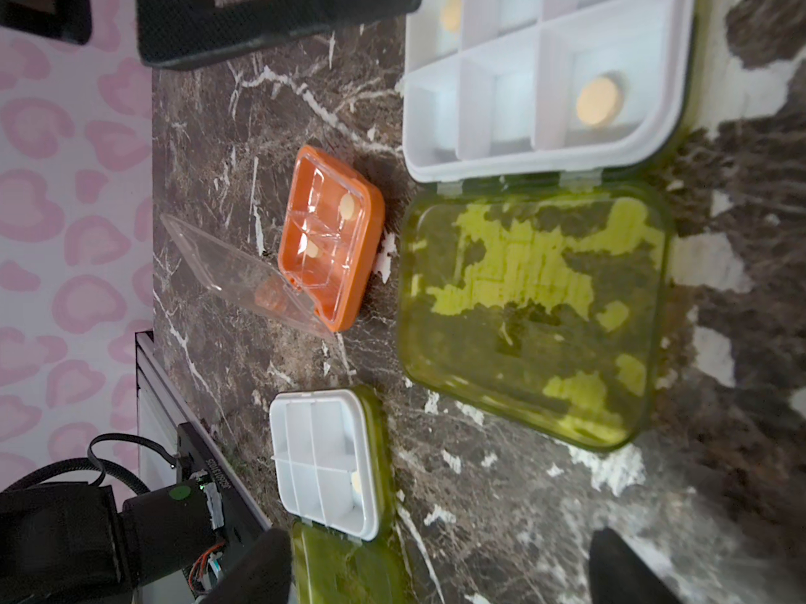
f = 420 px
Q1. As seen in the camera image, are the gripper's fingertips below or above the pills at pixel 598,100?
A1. Below.

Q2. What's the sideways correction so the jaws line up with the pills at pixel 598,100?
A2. Right 1.7 in.

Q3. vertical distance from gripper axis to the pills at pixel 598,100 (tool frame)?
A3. Up 3.4 in.

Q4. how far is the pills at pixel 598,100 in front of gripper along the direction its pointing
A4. 2.4 in.

